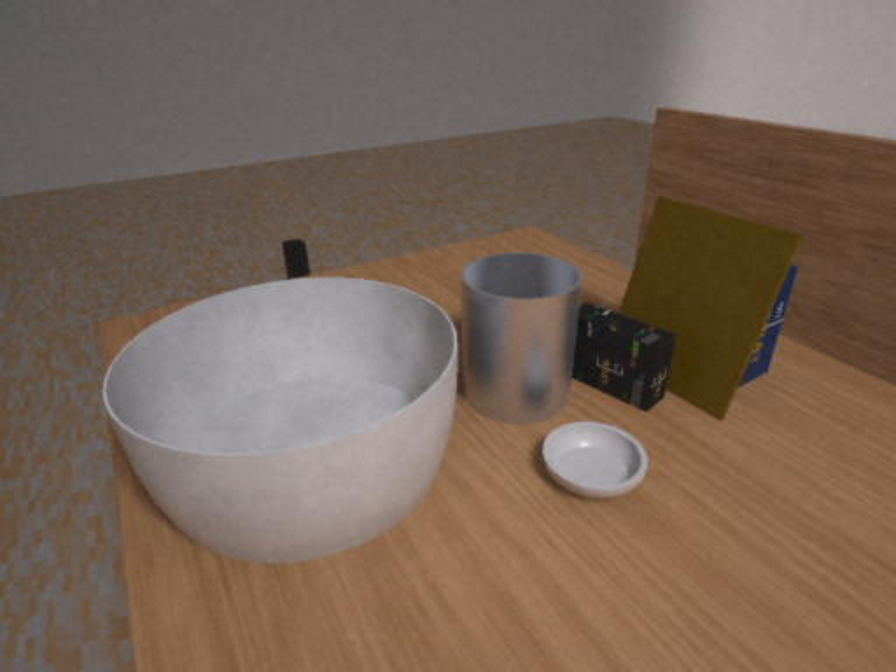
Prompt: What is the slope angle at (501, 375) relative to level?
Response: 89 degrees.

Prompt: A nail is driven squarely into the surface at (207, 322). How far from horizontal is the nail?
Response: 2 degrees.

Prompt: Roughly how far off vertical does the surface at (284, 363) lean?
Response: 14 degrees.

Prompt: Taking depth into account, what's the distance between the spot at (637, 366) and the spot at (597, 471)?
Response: 10cm.

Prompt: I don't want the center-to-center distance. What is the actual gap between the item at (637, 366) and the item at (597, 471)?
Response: 5cm.

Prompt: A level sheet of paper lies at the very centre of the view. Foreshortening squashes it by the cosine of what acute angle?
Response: 61 degrees.

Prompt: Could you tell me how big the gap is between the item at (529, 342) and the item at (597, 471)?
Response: 3cm.

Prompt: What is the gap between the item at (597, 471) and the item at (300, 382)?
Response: 6cm.

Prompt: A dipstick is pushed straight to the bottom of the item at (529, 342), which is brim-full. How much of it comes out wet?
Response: 10cm.

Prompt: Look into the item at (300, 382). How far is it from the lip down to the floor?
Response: 9cm.

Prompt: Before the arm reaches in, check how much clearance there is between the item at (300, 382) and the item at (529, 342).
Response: 2cm.

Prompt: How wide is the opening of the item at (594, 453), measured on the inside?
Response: 6cm.

